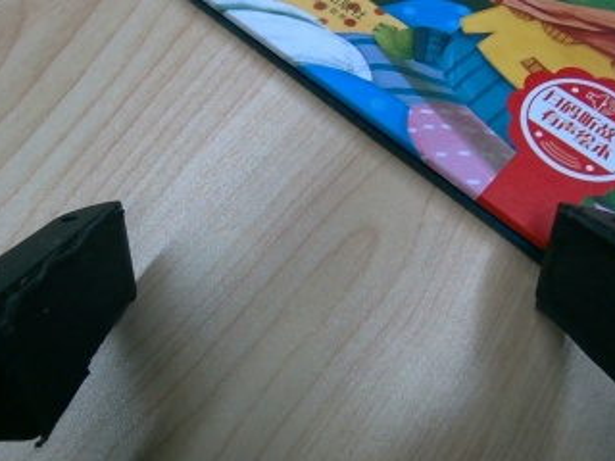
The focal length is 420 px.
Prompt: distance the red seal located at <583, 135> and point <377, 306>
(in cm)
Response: 7.4 centimeters

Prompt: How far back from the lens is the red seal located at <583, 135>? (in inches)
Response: 4.4 inches

